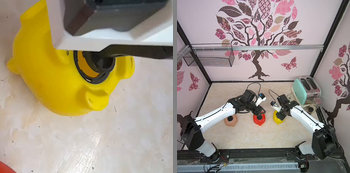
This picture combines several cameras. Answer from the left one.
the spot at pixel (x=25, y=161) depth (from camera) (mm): 263
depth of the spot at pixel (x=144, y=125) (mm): 358
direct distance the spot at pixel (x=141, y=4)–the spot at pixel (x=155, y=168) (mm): 308
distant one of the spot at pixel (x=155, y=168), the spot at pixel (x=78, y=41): spot at pixel (x=155, y=168)
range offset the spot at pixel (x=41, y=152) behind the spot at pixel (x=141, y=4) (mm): 191
